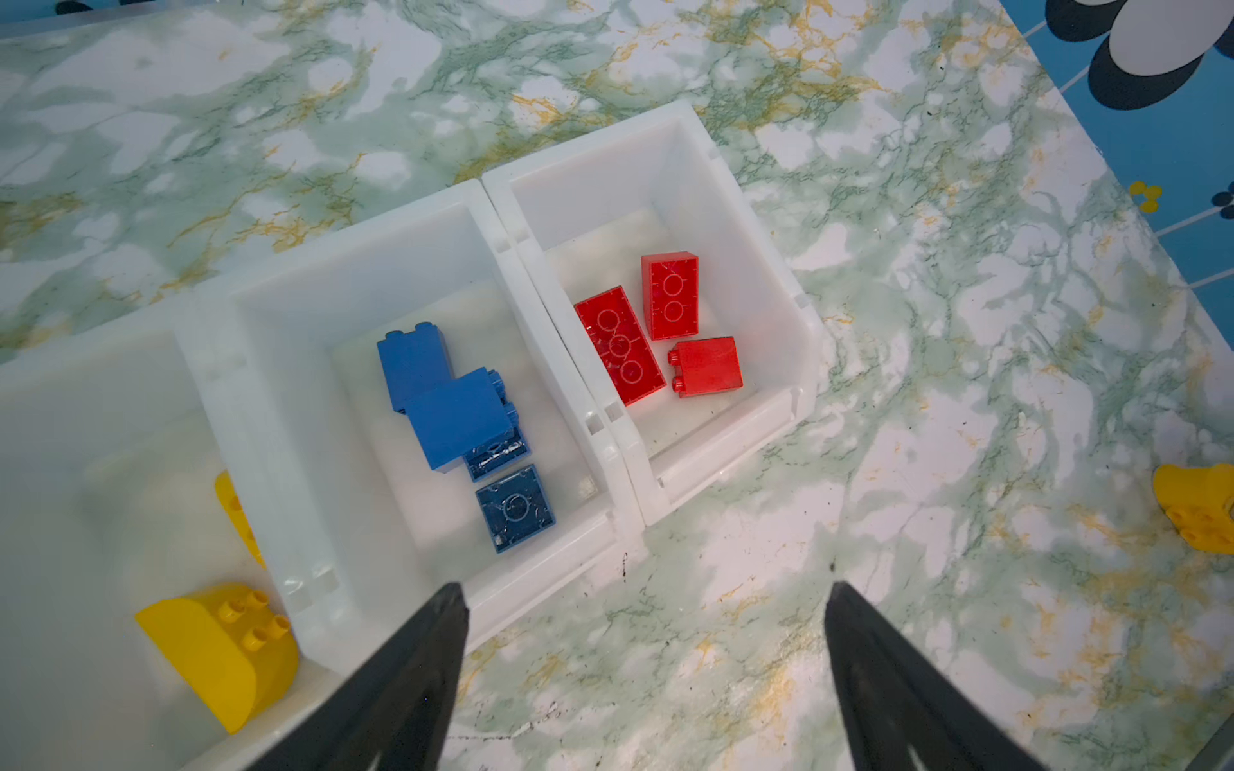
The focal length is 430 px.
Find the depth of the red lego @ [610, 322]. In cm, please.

~25.8 centimeters

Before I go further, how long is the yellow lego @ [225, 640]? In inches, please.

~2.3 inches

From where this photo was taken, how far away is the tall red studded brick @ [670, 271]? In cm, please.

~27.2 centimeters

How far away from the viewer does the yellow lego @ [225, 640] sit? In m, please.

~0.184 meters

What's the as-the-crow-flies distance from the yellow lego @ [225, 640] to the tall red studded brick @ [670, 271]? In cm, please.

~27.0 centimeters

